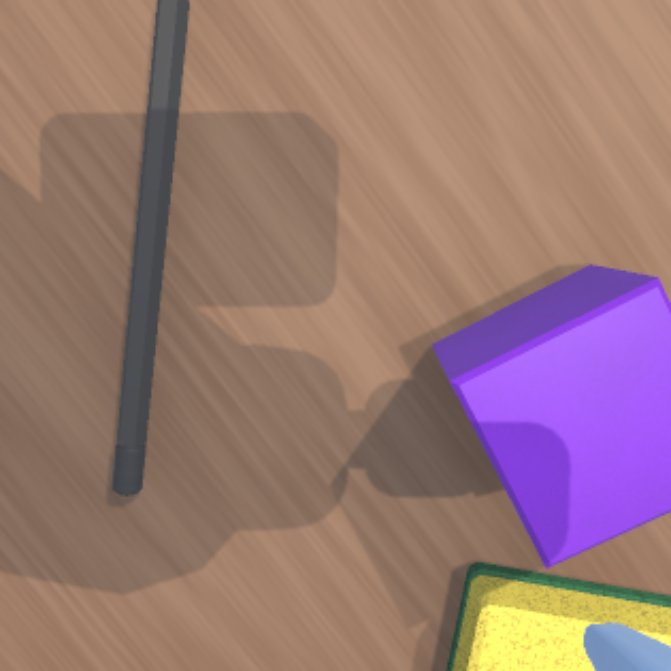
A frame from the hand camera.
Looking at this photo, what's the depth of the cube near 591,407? Approximately 0.136 meters.
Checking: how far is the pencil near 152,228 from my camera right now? Approximately 0.172 meters.
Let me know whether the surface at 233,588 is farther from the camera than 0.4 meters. No.
